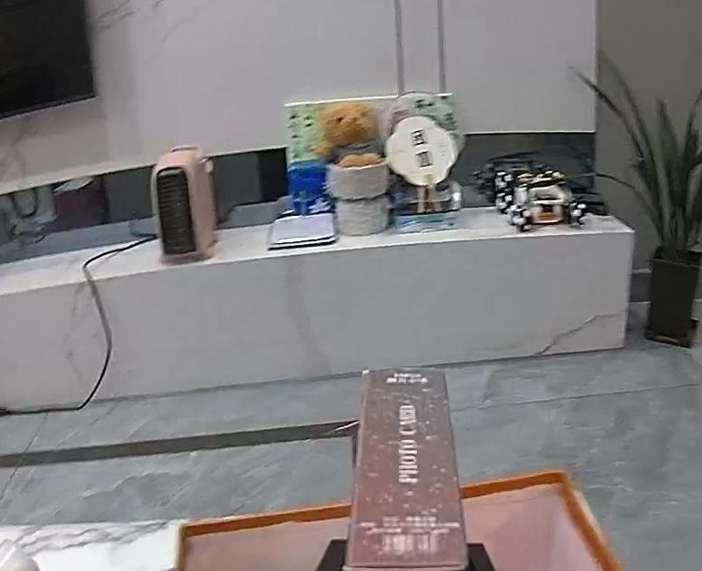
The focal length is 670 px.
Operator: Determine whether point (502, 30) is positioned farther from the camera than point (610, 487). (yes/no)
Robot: yes
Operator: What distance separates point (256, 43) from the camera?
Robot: 1.57 m
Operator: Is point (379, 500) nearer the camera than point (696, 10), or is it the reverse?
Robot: point (379, 500)
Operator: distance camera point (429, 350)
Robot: 1.57 m
